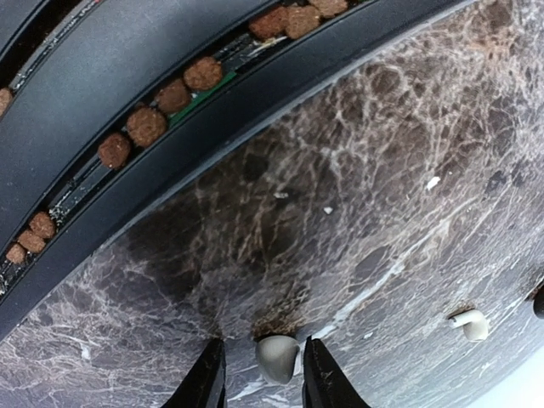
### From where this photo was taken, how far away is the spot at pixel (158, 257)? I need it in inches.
2.8 inches

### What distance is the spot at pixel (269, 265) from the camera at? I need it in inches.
3.1 inches

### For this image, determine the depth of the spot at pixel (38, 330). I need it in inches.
3.0 inches

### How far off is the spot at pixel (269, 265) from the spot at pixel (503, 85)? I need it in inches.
3.5 inches

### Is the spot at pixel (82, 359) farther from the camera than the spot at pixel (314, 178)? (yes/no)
Yes

